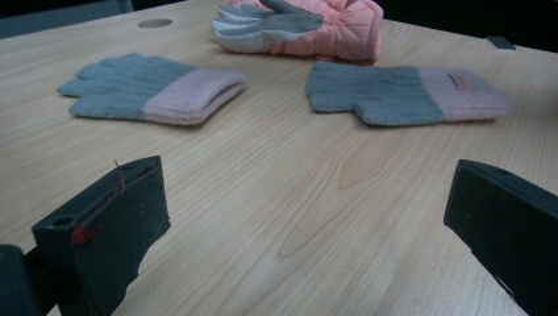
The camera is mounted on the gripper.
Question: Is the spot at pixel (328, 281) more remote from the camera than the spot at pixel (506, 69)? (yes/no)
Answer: No.

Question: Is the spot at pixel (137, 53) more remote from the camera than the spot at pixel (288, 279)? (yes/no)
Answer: Yes.

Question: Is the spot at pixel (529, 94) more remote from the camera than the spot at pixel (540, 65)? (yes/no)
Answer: No.

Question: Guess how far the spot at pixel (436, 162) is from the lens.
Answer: 19.2 centimeters.

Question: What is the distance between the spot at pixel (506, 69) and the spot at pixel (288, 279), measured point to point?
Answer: 34.0 centimeters.

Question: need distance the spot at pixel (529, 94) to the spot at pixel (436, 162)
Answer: 16.3 centimeters.

